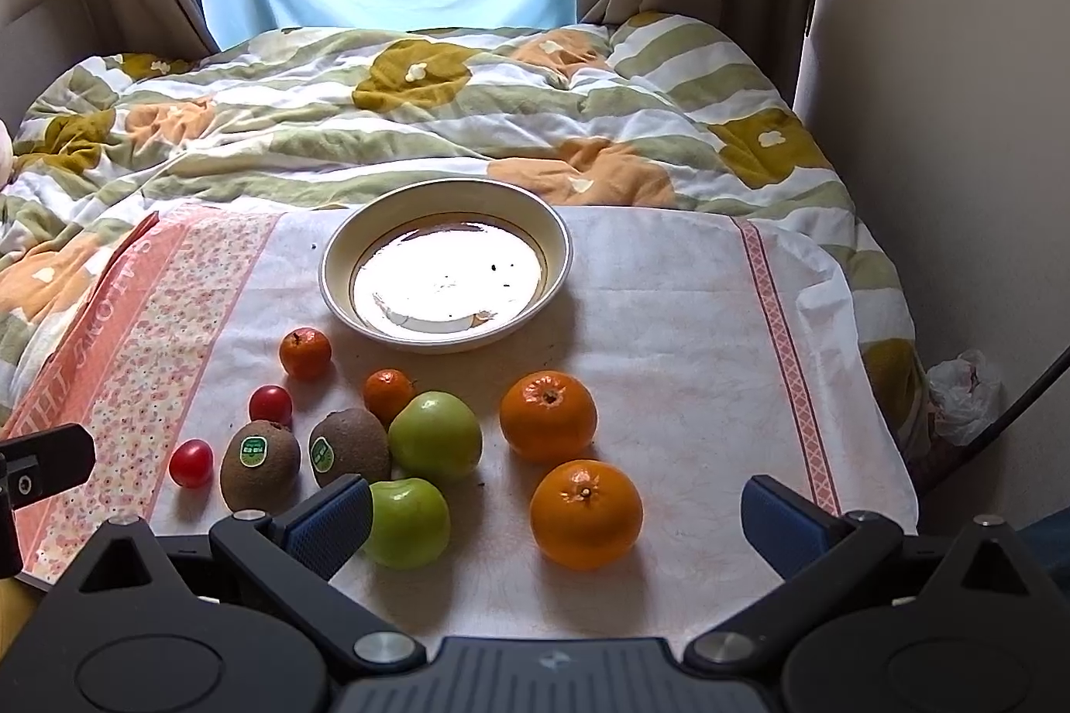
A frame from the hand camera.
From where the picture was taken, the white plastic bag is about 72.4 cm away.
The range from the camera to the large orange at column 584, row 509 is 29.4 cm.
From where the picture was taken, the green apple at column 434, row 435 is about 32.9 cm away.
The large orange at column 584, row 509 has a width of 6.1 cm.
